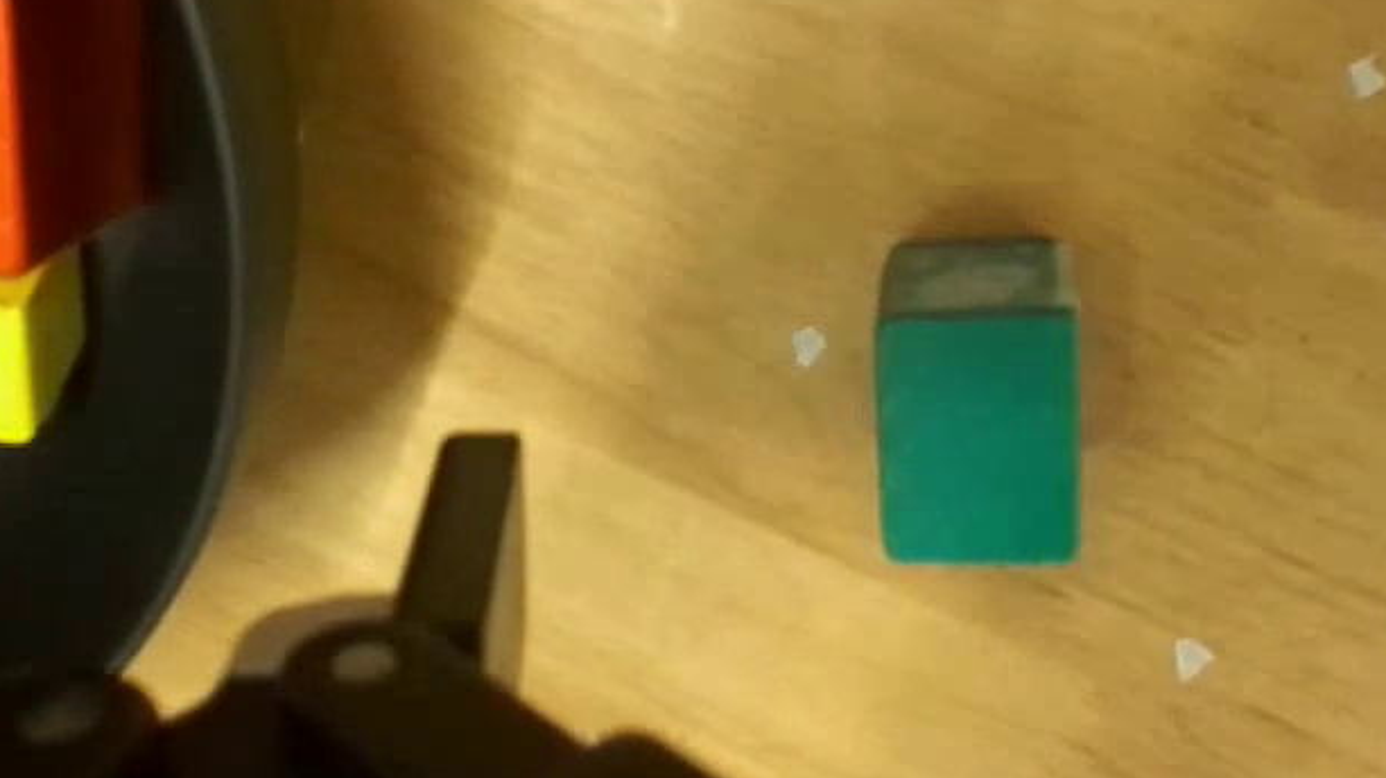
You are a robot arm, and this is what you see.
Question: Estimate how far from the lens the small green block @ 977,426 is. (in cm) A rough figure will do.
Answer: 20 centimeters

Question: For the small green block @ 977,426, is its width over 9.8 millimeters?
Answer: yep

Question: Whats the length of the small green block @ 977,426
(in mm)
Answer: 44 millimeters

